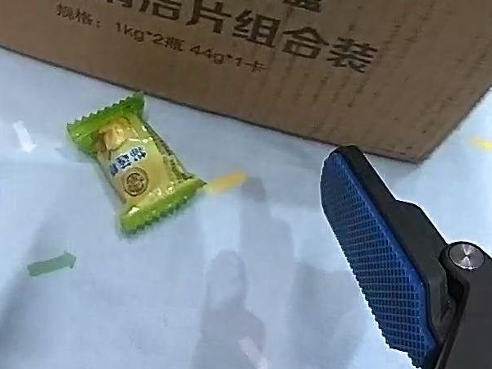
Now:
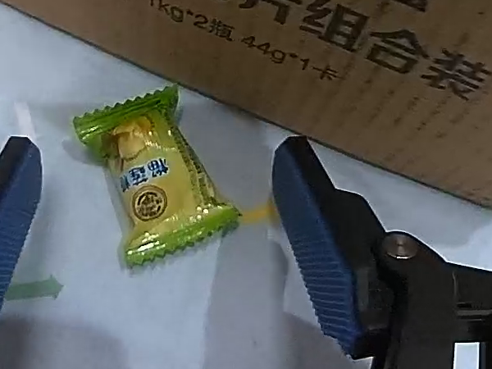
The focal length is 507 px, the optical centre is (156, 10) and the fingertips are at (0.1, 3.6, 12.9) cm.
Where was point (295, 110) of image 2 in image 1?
[236, 99]
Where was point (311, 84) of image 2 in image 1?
[245, 76]
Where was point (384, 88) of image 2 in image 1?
[300, 72]
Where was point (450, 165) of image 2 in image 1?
[364, 128]
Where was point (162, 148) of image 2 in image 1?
[139, 140]
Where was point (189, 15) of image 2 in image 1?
[148, 35]
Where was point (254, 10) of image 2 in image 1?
[197, 25]
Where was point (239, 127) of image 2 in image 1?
[197, 118]
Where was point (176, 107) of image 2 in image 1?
[144, 107]
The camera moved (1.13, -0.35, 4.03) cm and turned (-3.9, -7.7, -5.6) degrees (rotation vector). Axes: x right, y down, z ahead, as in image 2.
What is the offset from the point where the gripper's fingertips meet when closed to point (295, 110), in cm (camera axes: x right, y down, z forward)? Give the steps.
Same point in image 1: (236, 99)
Lens distortion: small
With the camera's turn undone = (236, 99) rotated by (3.9, 7.7, 5.6) degrees = (299, 77)
Shift in y = 77 − 110 = -33 px
Pixels from centre = 77 − 10 = 67 px
Depth = (focal length × move down − pixels from centre × move ahead) / shift = (507 × (-0.35) − 67 × 4.03) / (-33) = (-177.45 − 270.01) / (-33) = -447.46 / (-33) = 13.6 cm
Right of the camera ≈ 3.8 cm
Down from the camera ≈ 2.8 cm
From the fingertips = (right, down, depth) − fingertips = (3.8, 2.8, 13.6) − (0.1, 3.6, 12.9) = (3.7, -0.8, 0.7) cm
Between the fingers? maybe
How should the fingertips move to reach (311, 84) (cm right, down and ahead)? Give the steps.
Same point in image 1: (245, 76)
Lens distortion: small
With the camera's turn undone = (245, 76) rotated by (3.9, 7.7, 5.6) degrees = (311, 55)
Shift in y = 55 − 84 = -29 px
Pixels from centre = 55 − 10 = 45 px
Depth = (focal length × move down − pixels from centre × move ahead) / shift = (507 × (-0.35) − 45 × 4.03) / (-29) = (-177.45 − 181.35) / (-29) = -358.8 / (-29) = 12.4 cm
Right of the camera ≈ 3.9 cm
Down from the camera ≈ 1.9 cm
From the fingertips = (right, down, depth) − fingertips = (3.9, 1.9, 12.4) − (0.1, 3.6, 12.9) = (3.8, -1.7, -0.5) cm
Between the fingers? no
